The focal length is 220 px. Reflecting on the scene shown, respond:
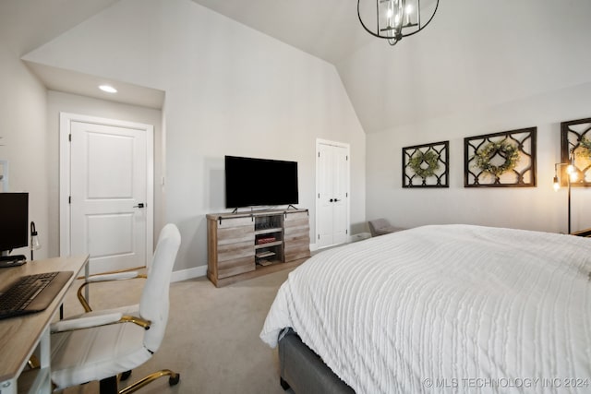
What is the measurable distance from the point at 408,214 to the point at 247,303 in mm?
3526

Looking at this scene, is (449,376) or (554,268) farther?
(554,268)

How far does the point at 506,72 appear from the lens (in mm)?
3074

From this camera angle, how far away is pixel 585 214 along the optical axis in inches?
110

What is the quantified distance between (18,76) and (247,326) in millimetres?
3067

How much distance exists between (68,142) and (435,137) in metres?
5.52

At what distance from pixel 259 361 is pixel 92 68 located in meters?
3.23

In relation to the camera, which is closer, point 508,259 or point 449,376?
point 449,376

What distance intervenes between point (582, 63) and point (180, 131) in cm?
496

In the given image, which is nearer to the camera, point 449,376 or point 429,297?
point 449,376

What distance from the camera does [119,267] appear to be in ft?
10.2

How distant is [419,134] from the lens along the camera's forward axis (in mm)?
4273

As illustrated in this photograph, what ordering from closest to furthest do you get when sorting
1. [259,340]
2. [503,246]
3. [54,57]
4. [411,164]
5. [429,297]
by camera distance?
[429,297], [503,246], [259,340], [54,57], [411,164]

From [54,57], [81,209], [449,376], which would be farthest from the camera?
[81,209]

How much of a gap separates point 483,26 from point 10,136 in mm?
5206

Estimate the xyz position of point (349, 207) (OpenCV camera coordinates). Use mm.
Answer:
(1174, 221, 4855)

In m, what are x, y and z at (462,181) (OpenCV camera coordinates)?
(2.82, -0.27, 3.78)

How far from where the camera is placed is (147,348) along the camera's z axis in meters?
1.01

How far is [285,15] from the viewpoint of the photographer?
3188 millimetres

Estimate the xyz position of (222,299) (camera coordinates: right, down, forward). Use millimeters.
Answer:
(-789, 1102, 2402)

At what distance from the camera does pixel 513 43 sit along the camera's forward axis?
112 inches

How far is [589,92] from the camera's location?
2740 mm

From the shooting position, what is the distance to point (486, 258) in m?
1.25
